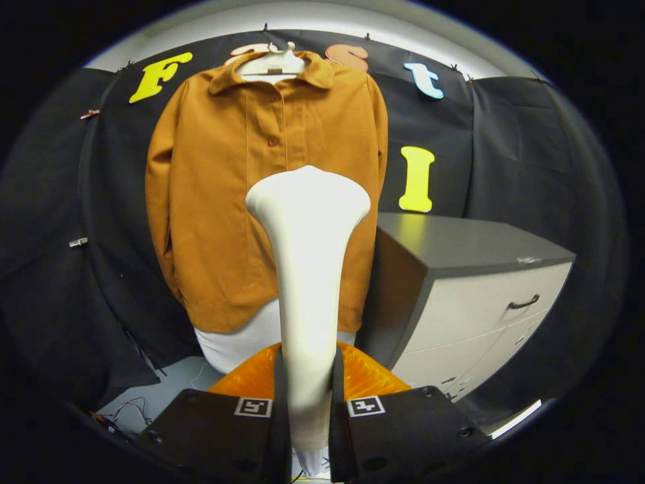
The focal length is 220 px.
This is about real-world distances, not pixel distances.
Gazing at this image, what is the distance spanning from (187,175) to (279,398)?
361 mm

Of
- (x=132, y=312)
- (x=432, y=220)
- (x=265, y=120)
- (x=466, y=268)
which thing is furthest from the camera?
(x=132, y=312)

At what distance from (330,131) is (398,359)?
42.4 centimetres

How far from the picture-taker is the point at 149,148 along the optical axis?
26.0 centimetres

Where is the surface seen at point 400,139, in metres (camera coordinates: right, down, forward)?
(0.310, -0.462, 0.737)

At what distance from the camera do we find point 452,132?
75.0cm

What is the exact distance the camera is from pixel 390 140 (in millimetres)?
734

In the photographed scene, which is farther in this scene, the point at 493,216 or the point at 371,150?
the point at 493,216

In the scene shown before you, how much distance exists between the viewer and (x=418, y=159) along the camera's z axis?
0.771 m

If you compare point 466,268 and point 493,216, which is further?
point 493,216

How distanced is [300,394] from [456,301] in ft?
0.738

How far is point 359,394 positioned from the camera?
0.073 meters

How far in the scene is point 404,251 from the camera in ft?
0.859

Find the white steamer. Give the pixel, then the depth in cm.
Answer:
(308,268), 11.4 cm

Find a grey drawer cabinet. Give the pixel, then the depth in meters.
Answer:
(467,268), 0.211 meters

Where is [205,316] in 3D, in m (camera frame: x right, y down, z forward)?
(-0.216, 0.157, 0.347)

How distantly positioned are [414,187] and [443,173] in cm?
17.9

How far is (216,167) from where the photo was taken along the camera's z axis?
11.91 inches

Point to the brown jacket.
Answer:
[211,202]

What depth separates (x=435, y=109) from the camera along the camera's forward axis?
27.82 inches

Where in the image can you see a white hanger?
[271,61]
